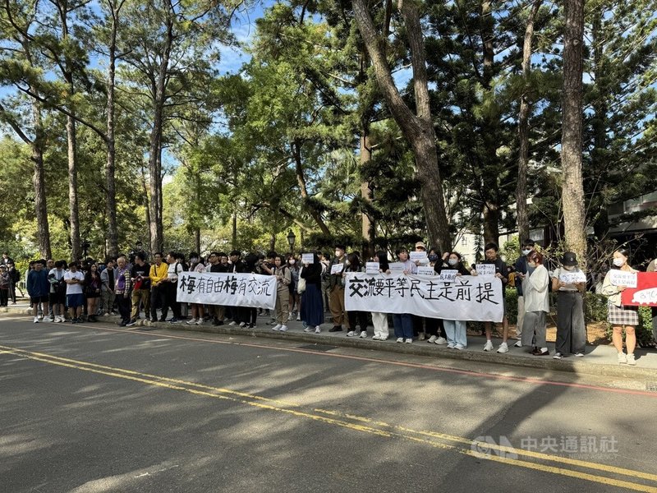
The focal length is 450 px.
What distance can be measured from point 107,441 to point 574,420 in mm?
4665

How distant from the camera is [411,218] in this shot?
687 inches

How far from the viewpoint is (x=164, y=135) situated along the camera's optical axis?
3088cm

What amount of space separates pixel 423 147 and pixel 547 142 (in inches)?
390

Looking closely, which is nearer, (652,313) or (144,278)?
(652,313)

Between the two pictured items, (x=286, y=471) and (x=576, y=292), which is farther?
(x=576, y=292)

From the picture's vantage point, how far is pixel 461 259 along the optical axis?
367 inches

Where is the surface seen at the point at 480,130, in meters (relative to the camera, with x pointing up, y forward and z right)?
(4.36, 17.06, 5.68)

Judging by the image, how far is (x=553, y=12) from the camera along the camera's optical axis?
16.4 meters

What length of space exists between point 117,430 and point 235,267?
7514 millimetres

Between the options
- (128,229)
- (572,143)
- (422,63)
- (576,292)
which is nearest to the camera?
(576,292)

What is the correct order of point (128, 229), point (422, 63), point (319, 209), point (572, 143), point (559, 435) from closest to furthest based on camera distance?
1. point (559, 435)
2. point (572, 143)
3. point (422, 63)
4. point (319, 209)
5. point (128, 229)

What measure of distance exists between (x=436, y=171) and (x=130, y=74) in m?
23.4

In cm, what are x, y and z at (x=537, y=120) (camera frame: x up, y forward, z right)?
(492, 1775, 815)

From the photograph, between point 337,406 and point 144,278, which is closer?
point 337,406

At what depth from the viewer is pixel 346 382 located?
20.6 feet

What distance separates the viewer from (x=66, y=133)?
25.3m

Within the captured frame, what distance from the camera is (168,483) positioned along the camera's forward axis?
3.46 m

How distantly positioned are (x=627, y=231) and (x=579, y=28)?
18390 millimetres

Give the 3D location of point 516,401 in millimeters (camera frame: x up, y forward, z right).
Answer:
(-1828, 5371, 2215)

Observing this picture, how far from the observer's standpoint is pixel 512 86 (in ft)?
37.3

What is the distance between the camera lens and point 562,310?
7281mm

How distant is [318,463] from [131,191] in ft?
108
